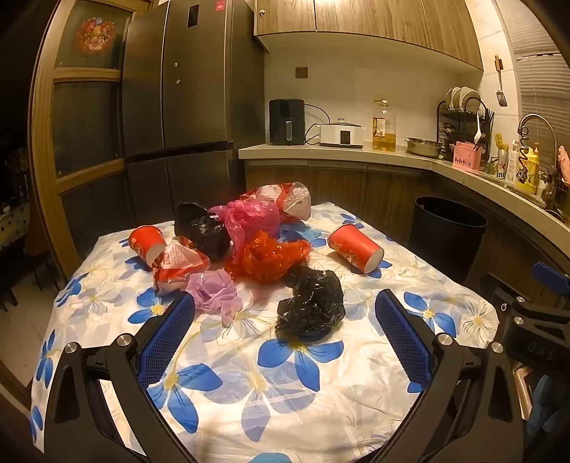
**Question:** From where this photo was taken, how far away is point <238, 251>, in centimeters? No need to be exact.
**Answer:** 32 cm

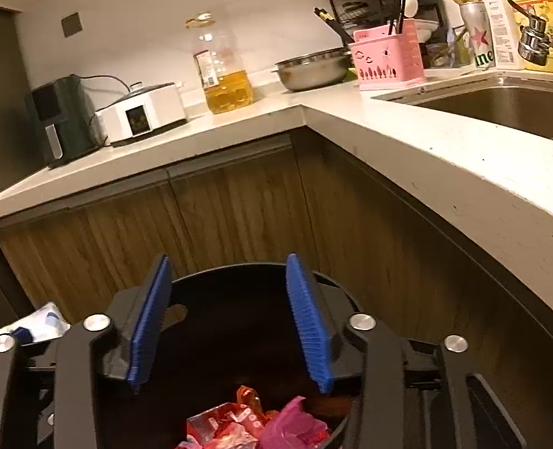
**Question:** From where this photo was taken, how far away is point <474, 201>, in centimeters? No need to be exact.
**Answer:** 18 cm

